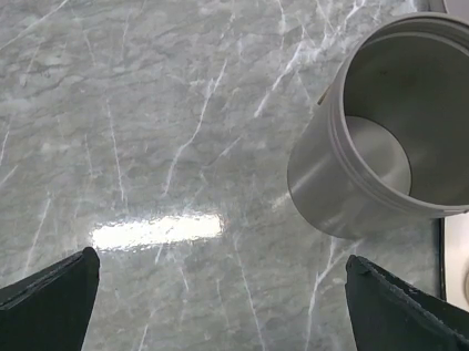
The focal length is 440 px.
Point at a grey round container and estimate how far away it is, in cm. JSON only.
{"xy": [430, 76], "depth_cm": 27.3}
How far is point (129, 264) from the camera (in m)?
0.352
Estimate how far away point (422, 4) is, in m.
0.400
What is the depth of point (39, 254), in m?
0.349
